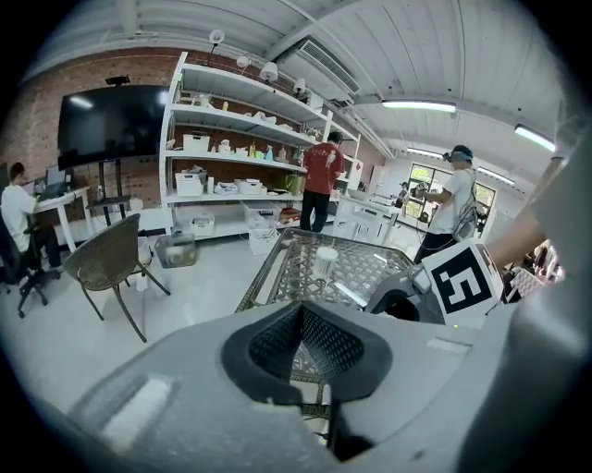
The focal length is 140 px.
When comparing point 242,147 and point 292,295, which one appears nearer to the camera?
point 292,295

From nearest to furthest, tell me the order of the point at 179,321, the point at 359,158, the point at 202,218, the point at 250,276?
1. the point at 179,321
2. the point at 250,276
3. the point at 202,218
4. the point at 359,158

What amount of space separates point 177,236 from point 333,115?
11.427 feet

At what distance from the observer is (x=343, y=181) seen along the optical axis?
275.5cm

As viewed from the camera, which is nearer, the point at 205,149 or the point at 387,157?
the point at 205,149

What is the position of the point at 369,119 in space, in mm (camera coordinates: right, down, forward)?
(1896, -2979, 2781)

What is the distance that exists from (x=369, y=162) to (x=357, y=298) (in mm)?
5006

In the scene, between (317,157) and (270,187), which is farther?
(270,187)

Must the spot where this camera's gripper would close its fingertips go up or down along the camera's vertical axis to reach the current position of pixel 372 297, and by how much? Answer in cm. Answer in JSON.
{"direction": "down", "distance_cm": 6.0}

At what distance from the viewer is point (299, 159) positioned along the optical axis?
5.911ft

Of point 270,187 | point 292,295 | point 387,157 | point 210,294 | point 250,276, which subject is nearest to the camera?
point 292,295

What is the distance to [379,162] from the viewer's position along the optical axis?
447.2 cm

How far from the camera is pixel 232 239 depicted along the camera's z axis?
170.4cm

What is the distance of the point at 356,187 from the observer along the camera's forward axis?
296.2cm

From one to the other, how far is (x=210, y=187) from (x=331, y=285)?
1473 millimetres

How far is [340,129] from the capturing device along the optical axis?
6.332 feet

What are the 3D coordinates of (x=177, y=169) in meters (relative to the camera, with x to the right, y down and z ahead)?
(-1.466, -0.787, 1.306)

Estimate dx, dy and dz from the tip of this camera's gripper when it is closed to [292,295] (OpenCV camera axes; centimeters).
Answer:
(-1.8, 9.7, 21.2)

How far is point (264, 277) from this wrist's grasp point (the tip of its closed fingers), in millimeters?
263

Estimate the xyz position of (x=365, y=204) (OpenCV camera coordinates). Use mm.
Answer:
(732, -307, 1374)

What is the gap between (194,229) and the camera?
1.23 meters

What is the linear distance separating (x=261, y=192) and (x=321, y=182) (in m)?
0.77

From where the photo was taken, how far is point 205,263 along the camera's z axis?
1220 millimetres

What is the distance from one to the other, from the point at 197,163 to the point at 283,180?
1221mm

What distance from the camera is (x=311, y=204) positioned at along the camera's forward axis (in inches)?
76.01

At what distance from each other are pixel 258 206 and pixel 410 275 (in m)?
1.75

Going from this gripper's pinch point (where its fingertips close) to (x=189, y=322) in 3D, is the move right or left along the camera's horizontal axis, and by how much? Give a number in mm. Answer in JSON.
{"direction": "left", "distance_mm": 728}
